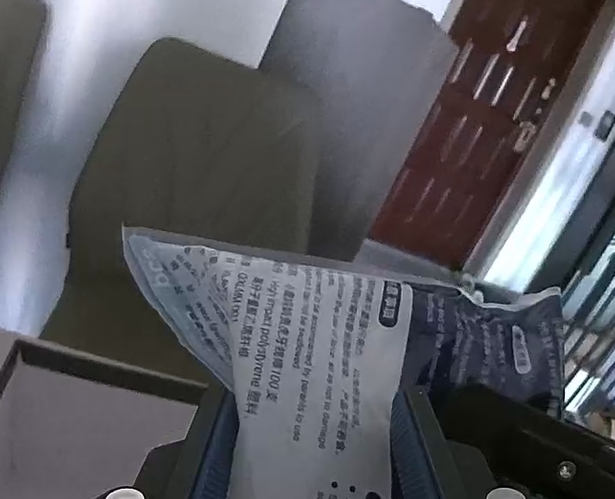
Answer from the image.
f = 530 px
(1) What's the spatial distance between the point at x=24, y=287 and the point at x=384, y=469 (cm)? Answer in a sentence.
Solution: It comes to 117 centimetres.
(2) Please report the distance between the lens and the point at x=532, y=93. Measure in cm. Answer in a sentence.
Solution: The camera is 280 centimetres from the point at x=532, y=93.
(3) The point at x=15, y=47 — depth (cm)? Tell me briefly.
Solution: Roughly 73 centimetres from the viewpoint.
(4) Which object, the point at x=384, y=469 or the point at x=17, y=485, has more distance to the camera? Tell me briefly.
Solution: the point at x=17, y=485
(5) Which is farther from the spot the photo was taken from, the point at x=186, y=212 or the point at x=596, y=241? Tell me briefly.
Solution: Looks like the point at x=596, y=241.
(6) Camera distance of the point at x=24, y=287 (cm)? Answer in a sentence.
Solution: The camera is 107 centimetres from the point at x=24, y=287.
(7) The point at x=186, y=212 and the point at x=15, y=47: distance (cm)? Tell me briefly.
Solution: ~43 centimetres
